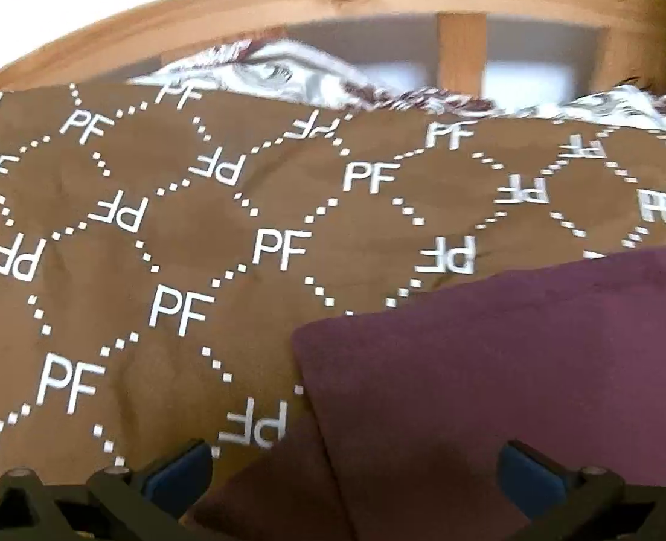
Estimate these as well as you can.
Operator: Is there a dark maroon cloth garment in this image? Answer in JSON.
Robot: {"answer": true}
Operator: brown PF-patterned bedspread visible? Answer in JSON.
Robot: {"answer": true}
